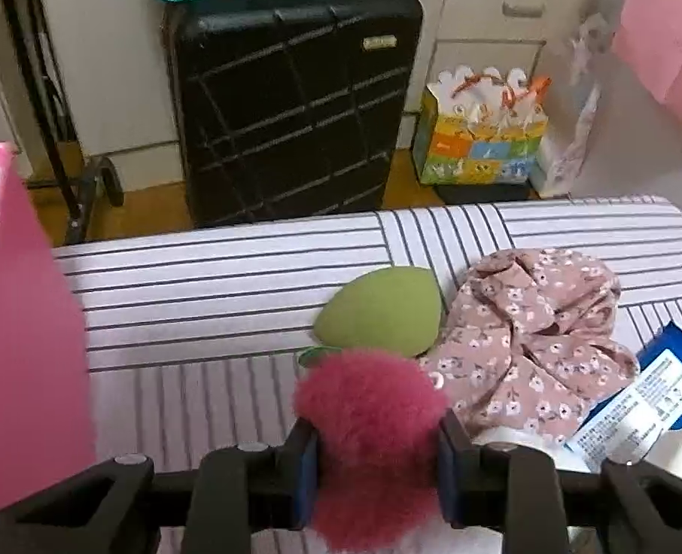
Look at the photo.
1. What distance is the point at (424, 280) from the camera at in centimeters? Round it.
roughly 23 centimeters
2. If I'm looking through this camera, how far away is the point at (204, 435) in centimeters? Round it.
roughly 22 centimeters
3. the point at (176, 285) vs the point at (650, 211), which is further away
the point at (650, 211)
